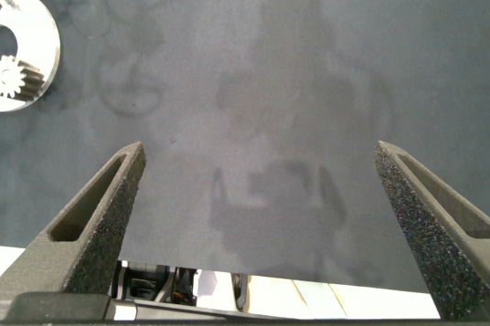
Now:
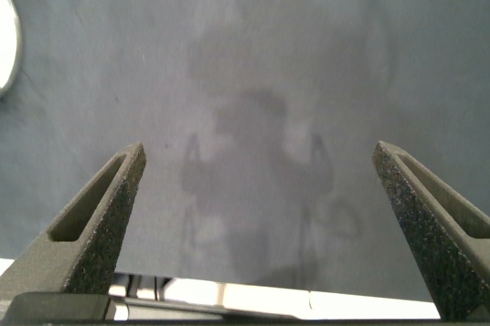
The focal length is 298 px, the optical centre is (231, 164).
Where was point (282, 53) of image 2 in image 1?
[266, 61]
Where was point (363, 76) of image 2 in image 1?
[336, 75]
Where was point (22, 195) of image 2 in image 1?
[52, 189]
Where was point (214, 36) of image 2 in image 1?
[211, 51]
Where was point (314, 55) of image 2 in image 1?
[292, 60]
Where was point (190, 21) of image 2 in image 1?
[192, 41]
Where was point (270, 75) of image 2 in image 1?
[257, 78]
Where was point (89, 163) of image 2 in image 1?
[108, 158]
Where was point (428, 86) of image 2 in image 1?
[394, 80]
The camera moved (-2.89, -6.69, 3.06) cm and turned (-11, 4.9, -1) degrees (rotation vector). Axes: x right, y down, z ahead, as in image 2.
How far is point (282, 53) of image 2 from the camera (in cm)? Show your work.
In image 1: (266, 61)
Lens distortion: small
Without the rotation = (266, 61) rotated by (11, -4.9, 1) degrees = (245, -7)
Parallax in y = -7 - 53 = -60 px
Pixels from centre = -7 - 164 = -171 px
Depth = (focal length * move down - pixels from centre * move ahead) / parallax = (298 * (-6.69) - (-171) * 3.06) / (-60) = (-1993.62 - (-523.26)) / (-60) = -1470.36 / (-60) = 24.5 cm
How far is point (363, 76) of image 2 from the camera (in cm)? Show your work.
In image 1: (336, 75)
Lens distortion: small
Without the rotation = (336, 75) rotated by (11, -4.9, 1) degrees = (317, 13)
Parallax in y = 13 - 76 = -63 px
Pixels from centre = 13 - 164 = -151 px
Depth = (focal length * move down - pixels from centre * move ahead) / parallax = (298 * (-6.69) - (-151) * 3.06) / (-63) = (-1993.62 - (-462.06)) / (-63) = -1531.56 / (-63) = 24.3 cm
